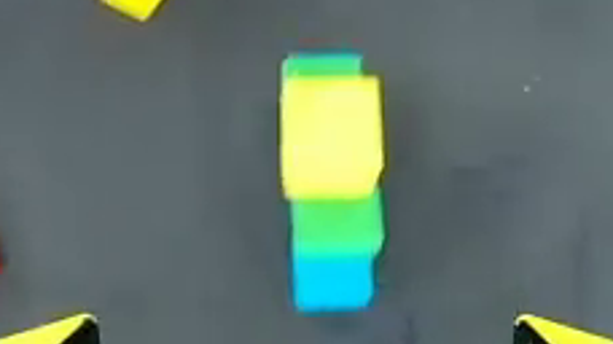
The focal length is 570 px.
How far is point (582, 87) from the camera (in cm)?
28.1
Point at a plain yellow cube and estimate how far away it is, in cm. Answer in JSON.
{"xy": [329, 116], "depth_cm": 17.7}
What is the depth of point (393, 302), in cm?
24.2
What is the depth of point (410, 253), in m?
0.249
